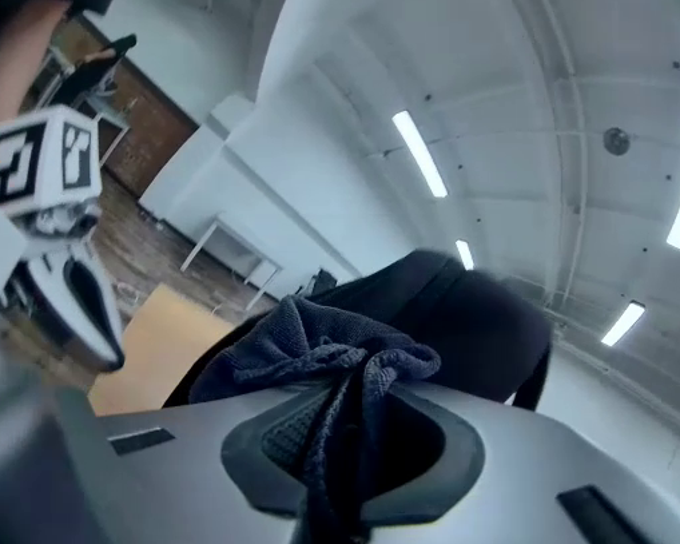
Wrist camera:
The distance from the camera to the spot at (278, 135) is 2.6 meters.
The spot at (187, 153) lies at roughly 2.2 meters from the camera.
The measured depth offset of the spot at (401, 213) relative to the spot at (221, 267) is 1.0 meters.
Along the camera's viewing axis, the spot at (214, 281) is 2.5 meters out.
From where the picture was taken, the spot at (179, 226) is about 2.6 meters away.
